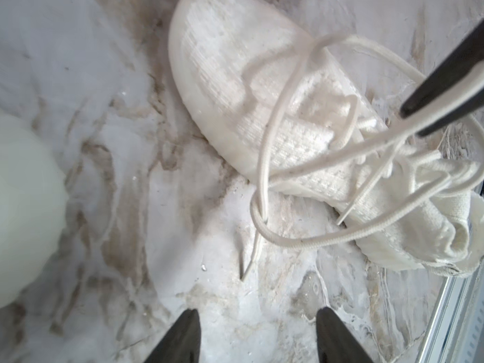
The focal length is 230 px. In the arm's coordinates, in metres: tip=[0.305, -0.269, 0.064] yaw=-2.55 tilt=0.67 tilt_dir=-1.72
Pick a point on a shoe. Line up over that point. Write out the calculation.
Shoe: at (279, 111)
Going straight down, the gripper lands at: (219, 279)
Gap right in the image ≈ 0.014 m
Gap up in the image ≈ 0.084 m
Image right, in the arm's axes = (cos(yaw), sin(yaw)) = (cos(-2.55), sin(-2.55)) = (-0.830, -0.558)
Image up, in the arm's axes = (-sin(yaw), cos(yaw)) = (0.558, -0.830)
Move = gap right * image right + gap up * image up = 0.014 * (-0.830, -0.558) + 0.084 * (0.558, -0.830) = (0.035, -0.078) m
New position = tip + move = (0.305, -0.269) + (0.035, -0.078) = (0.340, -0.347) m
Distance to move = sqrt(0.035^2 + (-0.078)^2) = 0.085 m
Lined up to begin with (within 0.02 m)? 0.085 >= 0.02, so no
